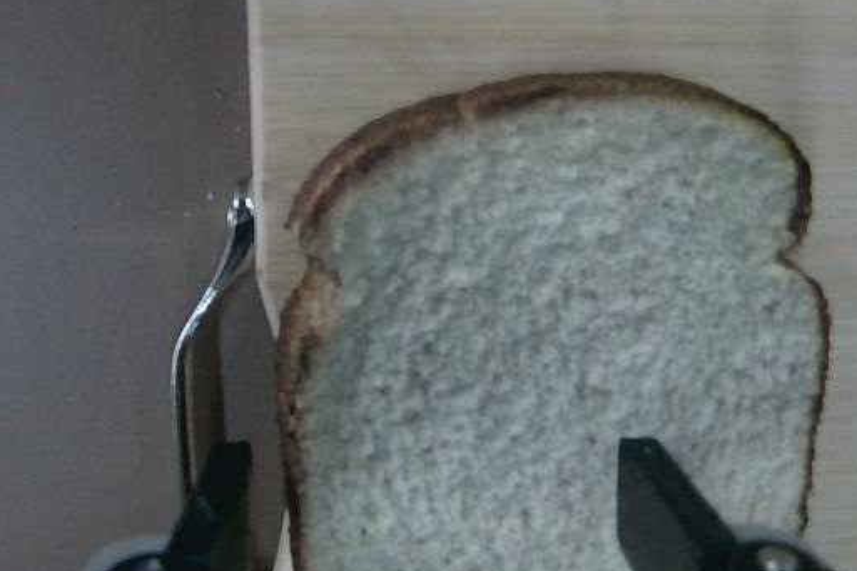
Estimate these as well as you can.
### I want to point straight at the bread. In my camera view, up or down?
up

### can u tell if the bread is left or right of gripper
right

